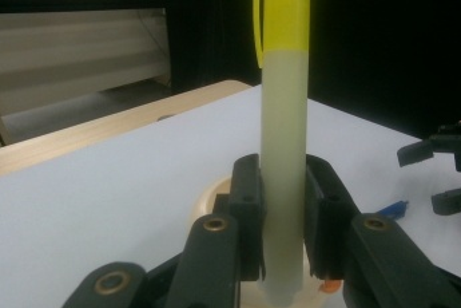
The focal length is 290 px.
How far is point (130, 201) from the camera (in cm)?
31.4
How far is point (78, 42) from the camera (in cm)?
133.6
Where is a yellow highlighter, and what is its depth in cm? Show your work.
Position in the image: (283, 52)
Endpoints: (261, 153), (305, 153)
Span in the image = 305 - 261 = 44 px
Real span ≈ 1.4 cm
Depth = focal length * real span / span in the image = 290 * 1.4 / 44 = 9.2 cm
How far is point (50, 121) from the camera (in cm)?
154.5
